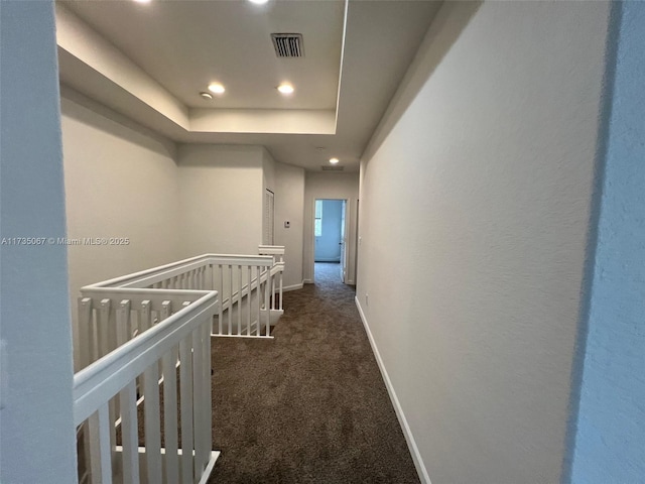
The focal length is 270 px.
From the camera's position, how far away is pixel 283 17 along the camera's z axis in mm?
1742

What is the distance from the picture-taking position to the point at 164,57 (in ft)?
7.34

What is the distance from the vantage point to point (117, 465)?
1414 millimetres

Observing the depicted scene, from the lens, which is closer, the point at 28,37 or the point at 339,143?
the point at 28,37

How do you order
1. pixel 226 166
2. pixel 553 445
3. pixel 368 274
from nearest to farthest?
1. pixel 553 445
2. pixel 368 274
3. pixel 226 166

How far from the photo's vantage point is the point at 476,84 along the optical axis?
3.09 feet

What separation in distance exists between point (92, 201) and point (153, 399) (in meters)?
2.21

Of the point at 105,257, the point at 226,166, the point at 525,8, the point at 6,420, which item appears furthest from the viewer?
the point at 226,166

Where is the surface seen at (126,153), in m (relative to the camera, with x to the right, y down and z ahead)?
(-2.02, -0.91, 2.79)

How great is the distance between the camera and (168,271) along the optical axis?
238 cm

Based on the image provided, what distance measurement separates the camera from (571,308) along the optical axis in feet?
1.81

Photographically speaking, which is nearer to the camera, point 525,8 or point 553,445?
point 553,445

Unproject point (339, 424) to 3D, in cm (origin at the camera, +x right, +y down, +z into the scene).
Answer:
(11, 117, 174)

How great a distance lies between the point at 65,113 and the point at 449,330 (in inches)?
122

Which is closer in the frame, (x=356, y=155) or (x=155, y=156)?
(x=155, y=156)

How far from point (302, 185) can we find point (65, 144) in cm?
352

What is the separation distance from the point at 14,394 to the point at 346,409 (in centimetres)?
183

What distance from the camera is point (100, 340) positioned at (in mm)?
1597

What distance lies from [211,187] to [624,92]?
4.02 metres

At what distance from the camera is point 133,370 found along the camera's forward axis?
87 cm

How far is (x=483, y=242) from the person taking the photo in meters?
0.88

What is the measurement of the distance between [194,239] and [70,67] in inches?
91.7

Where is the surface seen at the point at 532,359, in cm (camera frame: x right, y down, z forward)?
(51, 28, 65)
